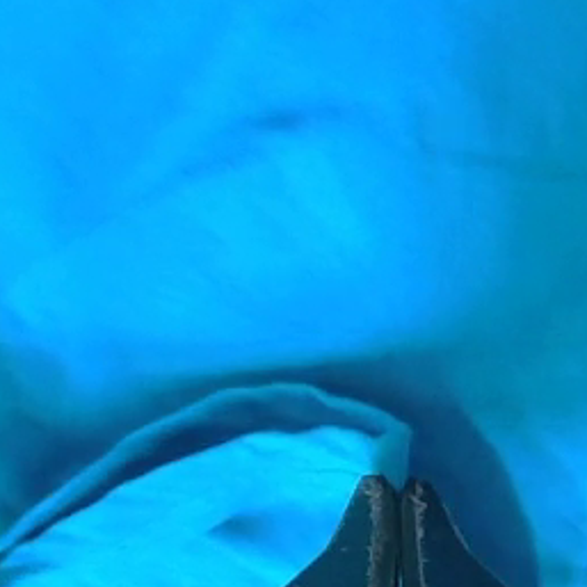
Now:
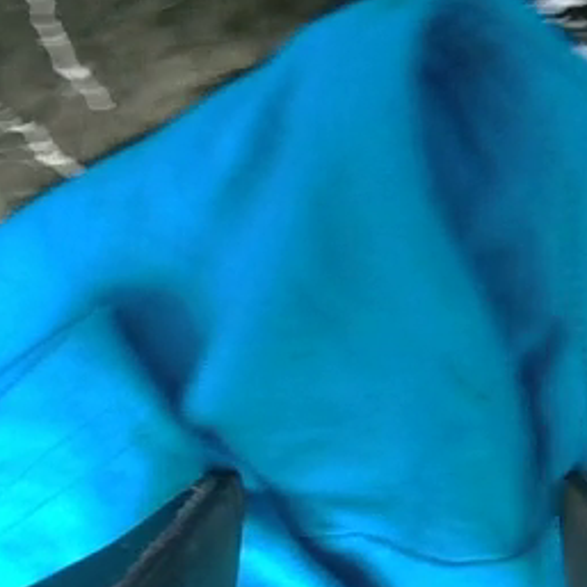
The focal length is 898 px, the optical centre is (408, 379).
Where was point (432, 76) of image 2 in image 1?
out of view
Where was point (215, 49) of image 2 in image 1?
out of view
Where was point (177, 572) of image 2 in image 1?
on the gripper
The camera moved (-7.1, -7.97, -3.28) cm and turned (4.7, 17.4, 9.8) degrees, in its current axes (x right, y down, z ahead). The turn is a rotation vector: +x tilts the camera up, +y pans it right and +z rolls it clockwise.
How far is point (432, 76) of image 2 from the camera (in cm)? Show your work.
In image 1: out of view, so can't triangulate
Depth ≈ 11.6 cm
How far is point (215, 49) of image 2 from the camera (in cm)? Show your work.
In image 1: out of view, so can't triangulate
Depth ≈ 12.1 cm
